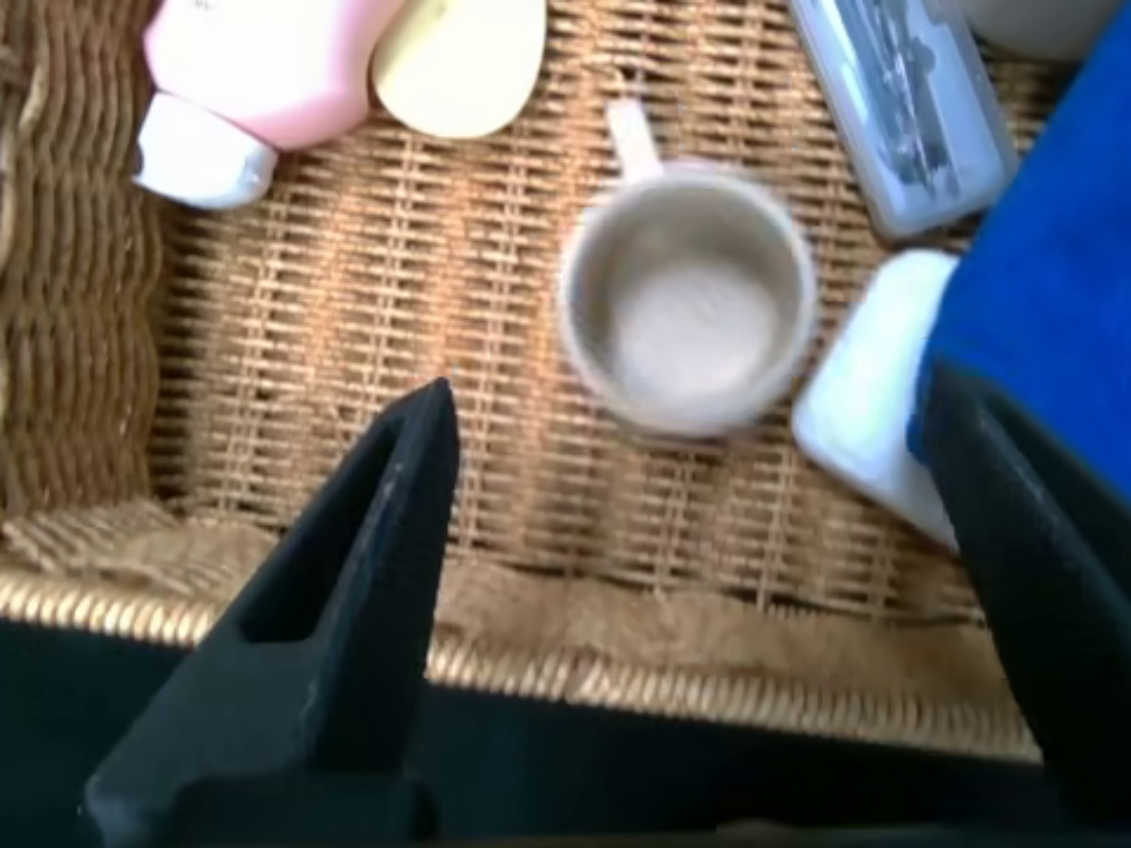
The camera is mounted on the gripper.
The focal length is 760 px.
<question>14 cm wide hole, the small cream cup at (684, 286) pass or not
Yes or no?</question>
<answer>Yes.</answer>
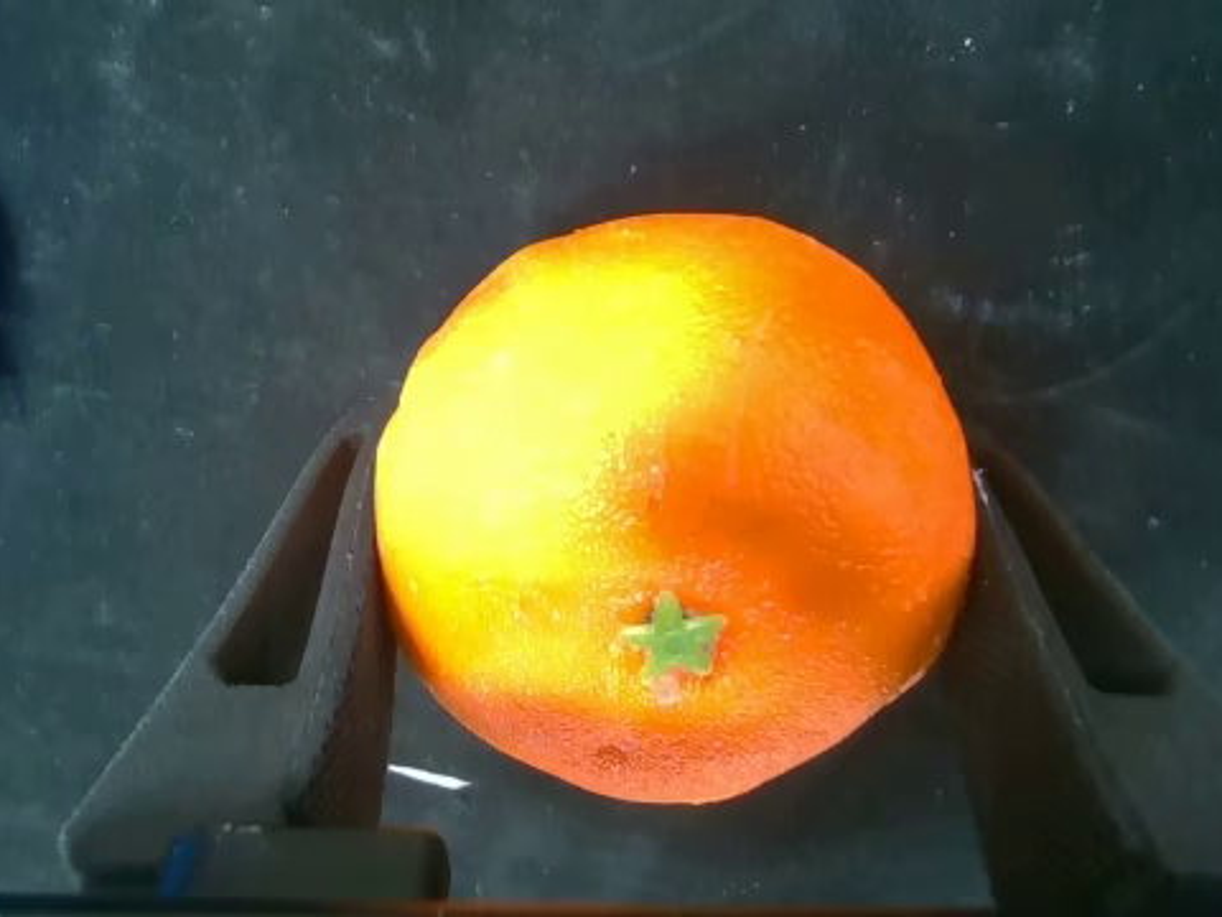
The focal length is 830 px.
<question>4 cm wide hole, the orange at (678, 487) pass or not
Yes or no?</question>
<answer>No.</answer>
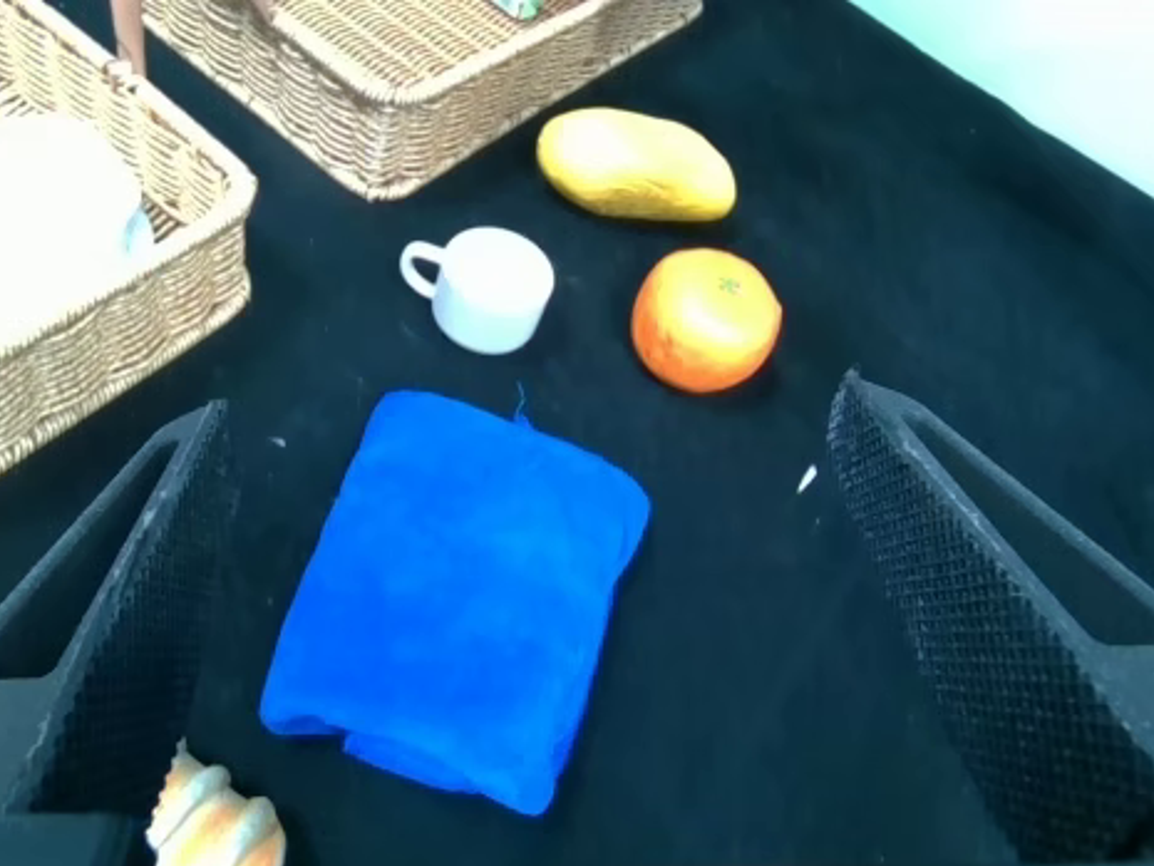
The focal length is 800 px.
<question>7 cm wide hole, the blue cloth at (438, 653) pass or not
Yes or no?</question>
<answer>No.</answer>
